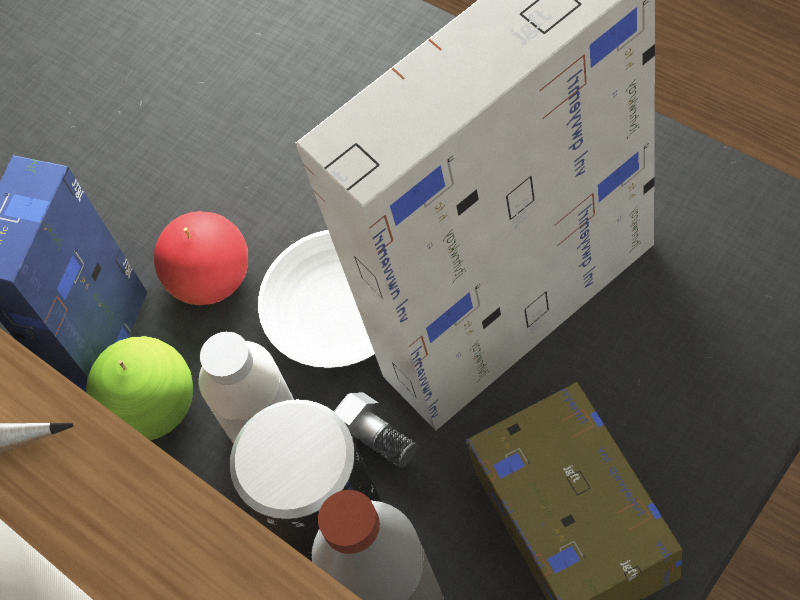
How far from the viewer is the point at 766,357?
96.2cm

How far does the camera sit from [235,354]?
0.899m

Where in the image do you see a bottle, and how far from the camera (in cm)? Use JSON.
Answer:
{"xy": [238, 380], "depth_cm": 90.2}

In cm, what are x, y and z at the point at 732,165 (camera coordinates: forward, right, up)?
(103.2, 23.2, 9.4)

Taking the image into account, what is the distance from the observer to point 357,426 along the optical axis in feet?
3.136

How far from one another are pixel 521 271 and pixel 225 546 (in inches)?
12.83

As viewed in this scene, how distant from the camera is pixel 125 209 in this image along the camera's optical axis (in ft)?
3.580

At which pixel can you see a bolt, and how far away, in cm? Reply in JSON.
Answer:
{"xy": [375, 429], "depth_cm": 95.1}

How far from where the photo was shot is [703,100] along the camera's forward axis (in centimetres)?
178.7

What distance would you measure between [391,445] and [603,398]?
142mm

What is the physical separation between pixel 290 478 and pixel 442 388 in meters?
0.130

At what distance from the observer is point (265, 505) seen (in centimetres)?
84.7

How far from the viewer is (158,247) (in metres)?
1.011

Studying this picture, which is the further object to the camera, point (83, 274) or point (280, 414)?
point (83, 274)

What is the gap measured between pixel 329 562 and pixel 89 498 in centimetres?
17.0

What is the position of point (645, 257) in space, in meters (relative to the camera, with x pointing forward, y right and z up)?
(1.009, 0.167, 0.029)

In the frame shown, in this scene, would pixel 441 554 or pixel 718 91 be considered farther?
pixel 718 91

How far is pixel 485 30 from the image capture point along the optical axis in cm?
76.3

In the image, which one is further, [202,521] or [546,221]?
[546,221]
